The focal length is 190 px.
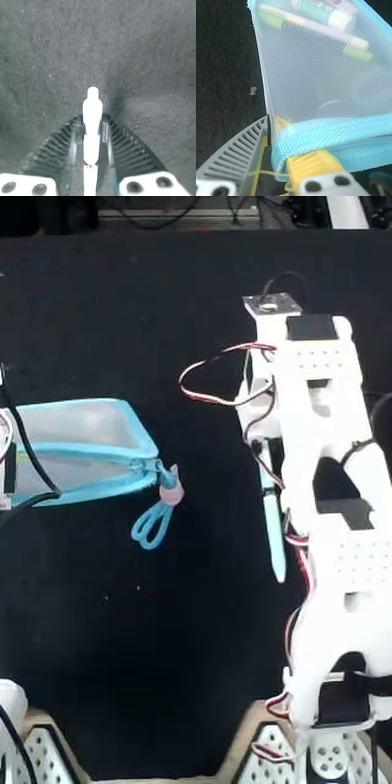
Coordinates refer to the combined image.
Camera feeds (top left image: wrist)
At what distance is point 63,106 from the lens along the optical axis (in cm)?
14.6

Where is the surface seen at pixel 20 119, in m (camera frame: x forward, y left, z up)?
(0.155, 0.062, -0.017)

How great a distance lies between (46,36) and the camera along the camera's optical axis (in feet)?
0.403

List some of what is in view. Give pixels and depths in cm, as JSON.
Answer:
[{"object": "pale blue pen", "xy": [91, 110], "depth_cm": 12.3}]

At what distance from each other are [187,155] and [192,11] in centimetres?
11.3

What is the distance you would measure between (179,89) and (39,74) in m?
0.099

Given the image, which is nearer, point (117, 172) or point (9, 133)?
point (117, 172)

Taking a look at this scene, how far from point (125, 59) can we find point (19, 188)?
0.092 m

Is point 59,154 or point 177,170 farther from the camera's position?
point 177,170

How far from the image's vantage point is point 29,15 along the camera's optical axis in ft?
0.387

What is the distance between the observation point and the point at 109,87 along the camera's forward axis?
0.134 metres

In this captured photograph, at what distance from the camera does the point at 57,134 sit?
0.357 feet

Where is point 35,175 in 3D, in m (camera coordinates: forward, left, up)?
(0.079, 0.026, -0.032)

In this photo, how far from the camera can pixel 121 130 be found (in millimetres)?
113

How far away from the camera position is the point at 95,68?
0.129 meters

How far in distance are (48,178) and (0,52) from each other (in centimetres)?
9.5

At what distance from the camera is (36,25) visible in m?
0.120
